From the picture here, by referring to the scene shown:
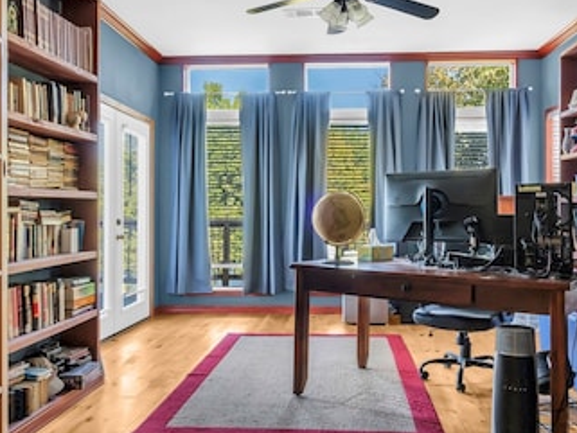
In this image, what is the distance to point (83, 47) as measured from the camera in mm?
3179

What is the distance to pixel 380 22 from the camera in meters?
4.41

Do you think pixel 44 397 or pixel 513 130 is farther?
pixel 513 130

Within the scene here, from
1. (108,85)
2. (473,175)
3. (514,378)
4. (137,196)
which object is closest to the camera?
(514,378)

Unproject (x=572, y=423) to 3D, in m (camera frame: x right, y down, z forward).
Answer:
(1.34, 0.98, 2.47)

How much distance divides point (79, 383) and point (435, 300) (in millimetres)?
1957

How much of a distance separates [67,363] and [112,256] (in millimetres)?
1699

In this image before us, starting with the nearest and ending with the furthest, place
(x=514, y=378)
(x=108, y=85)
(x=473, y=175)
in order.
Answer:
(x=514, y=378) → (x=473, y=175) → (x=108, y=85)

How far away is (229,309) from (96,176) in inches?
99.9

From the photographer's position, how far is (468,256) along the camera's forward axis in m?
2.68

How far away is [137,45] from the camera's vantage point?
495 cm

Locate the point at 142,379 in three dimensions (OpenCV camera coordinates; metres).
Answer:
(-0.87, 0.99, 3.32)

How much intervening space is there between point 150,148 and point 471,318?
11.9 ft

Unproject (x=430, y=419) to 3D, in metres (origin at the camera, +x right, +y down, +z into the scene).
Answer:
(0.69, 0.98, 2.55)

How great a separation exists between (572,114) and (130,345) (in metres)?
3.73

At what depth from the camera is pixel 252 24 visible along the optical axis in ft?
14.8

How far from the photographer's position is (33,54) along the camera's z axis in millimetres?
2660

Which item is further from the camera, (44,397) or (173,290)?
(173,290)

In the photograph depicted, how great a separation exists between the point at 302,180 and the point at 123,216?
1.71 meters

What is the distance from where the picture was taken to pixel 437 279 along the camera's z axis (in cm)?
240

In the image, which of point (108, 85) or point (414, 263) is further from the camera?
point (108, 85)

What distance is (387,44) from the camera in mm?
4966

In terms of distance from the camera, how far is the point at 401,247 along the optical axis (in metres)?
4.92
